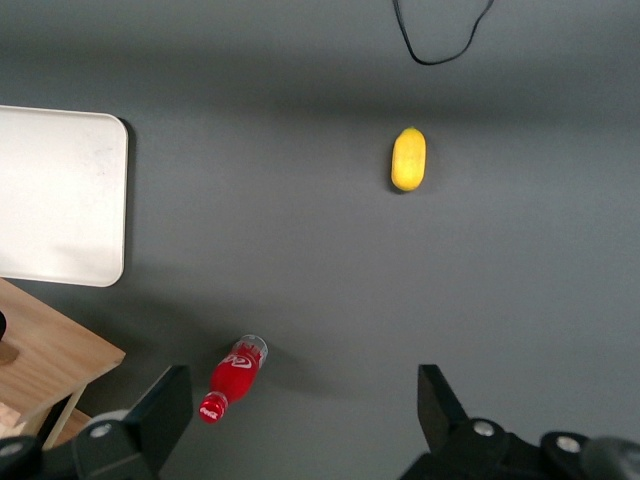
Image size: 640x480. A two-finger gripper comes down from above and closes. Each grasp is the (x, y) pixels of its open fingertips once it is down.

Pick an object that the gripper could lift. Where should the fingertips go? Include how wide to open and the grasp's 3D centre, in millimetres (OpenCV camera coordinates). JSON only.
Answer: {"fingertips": [[384, 159], [428, 161]], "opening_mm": 64, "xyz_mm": [120, -117, 562]}

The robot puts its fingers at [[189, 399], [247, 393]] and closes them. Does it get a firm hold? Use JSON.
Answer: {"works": true}

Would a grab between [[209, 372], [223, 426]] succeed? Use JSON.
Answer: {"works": true}

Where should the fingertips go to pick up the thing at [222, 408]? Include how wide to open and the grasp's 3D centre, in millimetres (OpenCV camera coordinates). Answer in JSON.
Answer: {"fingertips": [[201, 388], [235, 409]], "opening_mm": 49, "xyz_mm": [-127, 190, 460]}

